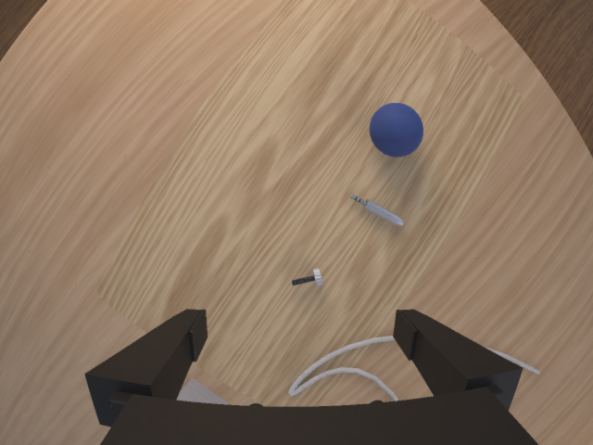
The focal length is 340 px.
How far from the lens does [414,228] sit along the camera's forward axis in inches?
10.86

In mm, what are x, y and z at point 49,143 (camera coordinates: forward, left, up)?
(259, 241, 78)

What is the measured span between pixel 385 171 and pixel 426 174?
0.123 feet

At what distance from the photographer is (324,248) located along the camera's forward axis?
0.276 metres

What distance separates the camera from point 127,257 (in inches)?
10.72

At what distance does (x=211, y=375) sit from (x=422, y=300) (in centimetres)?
20.7

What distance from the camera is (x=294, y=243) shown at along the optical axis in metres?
0.275

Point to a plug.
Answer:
(379, 210)

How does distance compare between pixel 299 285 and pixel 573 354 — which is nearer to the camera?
pixel 299 285

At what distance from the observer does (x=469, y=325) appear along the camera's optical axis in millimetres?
287

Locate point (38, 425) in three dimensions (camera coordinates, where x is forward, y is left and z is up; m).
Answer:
(0.292, 0.340, -0.269)

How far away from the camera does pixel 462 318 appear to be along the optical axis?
0.939 ft

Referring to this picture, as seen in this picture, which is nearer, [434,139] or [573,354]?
[434,139]

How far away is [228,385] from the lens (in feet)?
0.941

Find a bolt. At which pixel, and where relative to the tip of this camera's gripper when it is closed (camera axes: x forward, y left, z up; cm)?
[309, 278], offset (10.7, -0.8, 0.6)

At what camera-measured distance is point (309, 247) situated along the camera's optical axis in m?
0.275

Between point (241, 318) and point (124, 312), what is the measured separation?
11.3cm

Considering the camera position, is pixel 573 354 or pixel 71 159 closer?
pixel 71 159

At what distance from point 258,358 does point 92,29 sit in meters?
0.357

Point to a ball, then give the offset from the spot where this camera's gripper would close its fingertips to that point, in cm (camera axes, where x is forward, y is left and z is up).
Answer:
(396,130), offset (6.5, -6.8, 11.7)
